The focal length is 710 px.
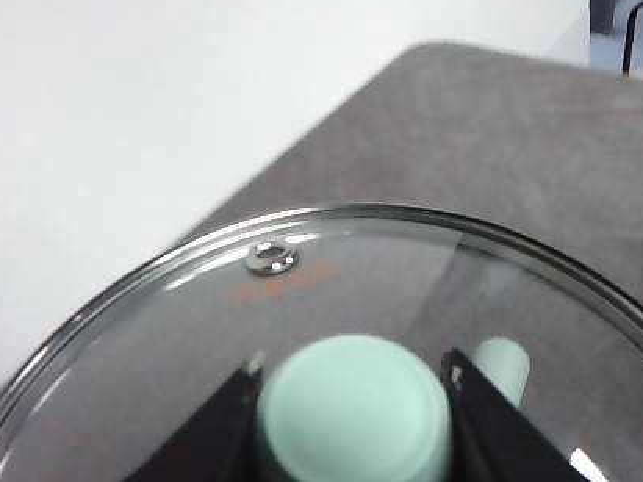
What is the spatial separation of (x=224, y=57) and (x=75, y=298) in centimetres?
25.6

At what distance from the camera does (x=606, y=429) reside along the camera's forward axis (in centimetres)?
16.7

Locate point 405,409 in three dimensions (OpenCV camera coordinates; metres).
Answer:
(0.012, 0.024, 0.104)

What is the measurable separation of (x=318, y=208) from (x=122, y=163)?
464mm

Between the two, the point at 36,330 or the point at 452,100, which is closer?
the point at 36,330

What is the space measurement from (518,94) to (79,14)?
47.9 centimetres

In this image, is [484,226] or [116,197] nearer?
[484,226]

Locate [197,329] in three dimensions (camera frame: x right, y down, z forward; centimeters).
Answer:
(-3.0, 2.2, 17.9)

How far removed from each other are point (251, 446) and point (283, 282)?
8.2 centimetres

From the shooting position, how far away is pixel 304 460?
0.327 ft

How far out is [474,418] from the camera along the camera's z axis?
0.314 ft

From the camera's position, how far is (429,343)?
0.18m

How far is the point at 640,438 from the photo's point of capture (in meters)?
0.16

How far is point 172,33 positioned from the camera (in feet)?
2.01

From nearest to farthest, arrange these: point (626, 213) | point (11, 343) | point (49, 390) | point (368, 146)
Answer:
point (49, 390)
point (11, 343)
point (626, 213)
point (368, 146)

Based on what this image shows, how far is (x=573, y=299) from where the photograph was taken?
0.18 meters

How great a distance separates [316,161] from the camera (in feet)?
2.48

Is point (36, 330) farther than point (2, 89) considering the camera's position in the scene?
Yes

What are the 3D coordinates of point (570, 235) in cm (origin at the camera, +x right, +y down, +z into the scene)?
(21.9, -0.5, 61.8)

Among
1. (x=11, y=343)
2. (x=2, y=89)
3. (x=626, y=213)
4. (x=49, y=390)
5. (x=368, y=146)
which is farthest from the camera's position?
(x=368, y=146)

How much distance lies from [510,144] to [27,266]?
471mm

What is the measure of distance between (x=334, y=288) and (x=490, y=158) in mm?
568

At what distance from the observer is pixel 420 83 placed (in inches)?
33.20
